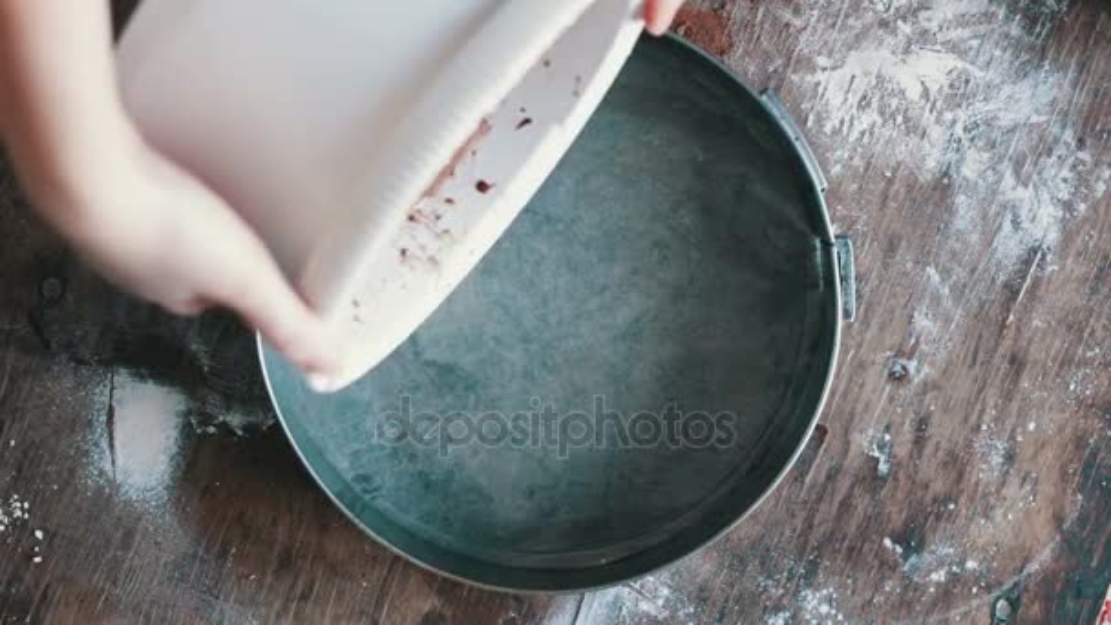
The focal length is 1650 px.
1. What is the real-world size of the round metal cake pan at its longest? In inches, please.
9.6 inches.
2. What's the camera's distance to the round metal cake pan? In inches, please.
27.9 inches.
